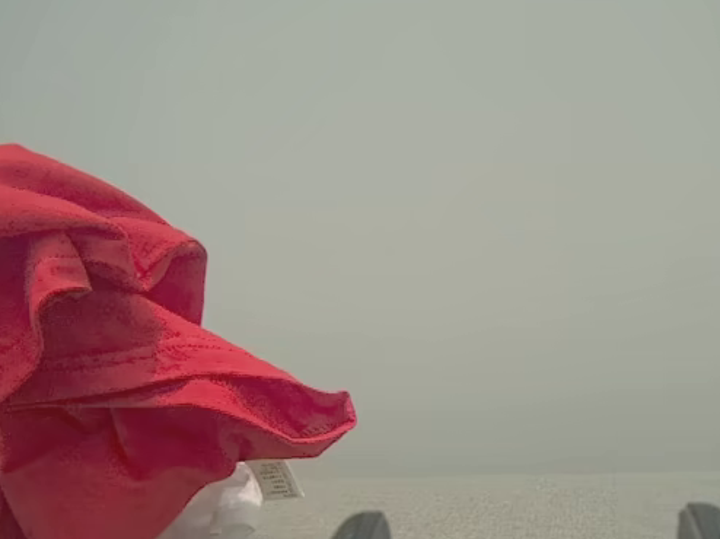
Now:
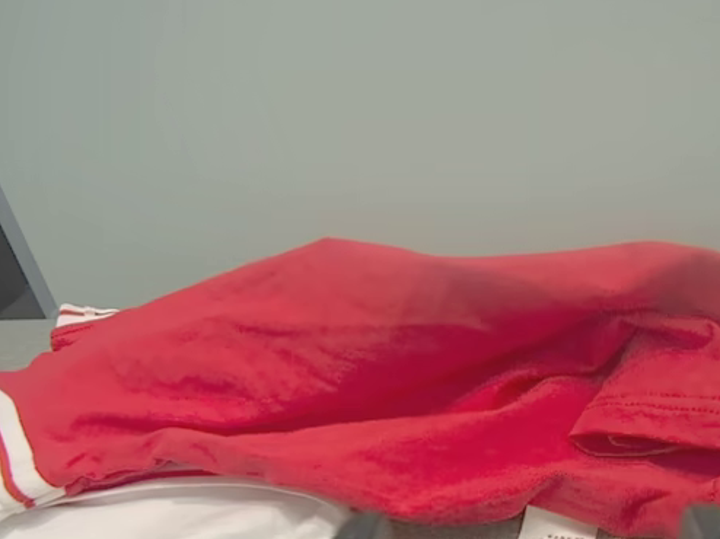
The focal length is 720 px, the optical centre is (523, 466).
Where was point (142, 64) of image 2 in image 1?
hidden
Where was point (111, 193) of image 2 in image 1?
hidden
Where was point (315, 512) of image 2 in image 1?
out of view
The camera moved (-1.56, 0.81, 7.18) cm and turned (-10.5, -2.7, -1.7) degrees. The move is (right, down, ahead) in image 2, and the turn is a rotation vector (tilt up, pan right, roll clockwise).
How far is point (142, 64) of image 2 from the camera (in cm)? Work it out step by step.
In image 1: hidden, so can't triangulate
Depth ≈ 67.2 cm
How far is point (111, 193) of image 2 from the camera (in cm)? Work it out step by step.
In image 1: hidden, so can't triangulate
Depth ≈ 75.9 cm
